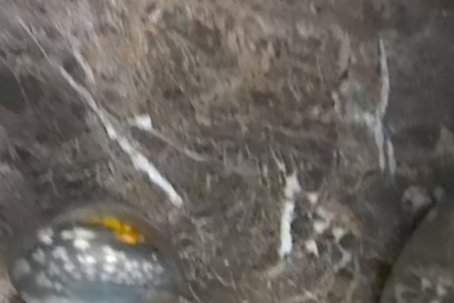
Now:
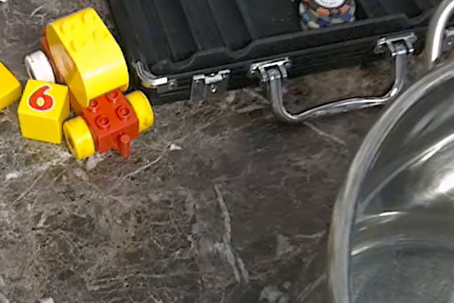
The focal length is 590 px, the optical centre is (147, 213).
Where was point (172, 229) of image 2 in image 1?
[316, 79]
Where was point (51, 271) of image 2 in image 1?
[155, 84]
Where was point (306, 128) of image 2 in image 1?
out of view
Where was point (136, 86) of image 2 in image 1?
out of view
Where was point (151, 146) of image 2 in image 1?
out of view
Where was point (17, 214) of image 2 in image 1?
out of view
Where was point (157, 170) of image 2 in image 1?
out of view
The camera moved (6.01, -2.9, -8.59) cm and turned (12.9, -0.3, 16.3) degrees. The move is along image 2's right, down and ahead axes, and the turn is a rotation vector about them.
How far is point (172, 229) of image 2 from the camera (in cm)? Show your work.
Match in image 1: (316, 79)
Lens distortion: small, but non-square pixels can throw off triangulation
Depth by eye ~ 40.1 cm
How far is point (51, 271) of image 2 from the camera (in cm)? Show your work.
Match in image 1: (155, 84)
Lens distortion: small, but non-square pixels can throw off triangulation
Depth by eye ~ 38.4 cm
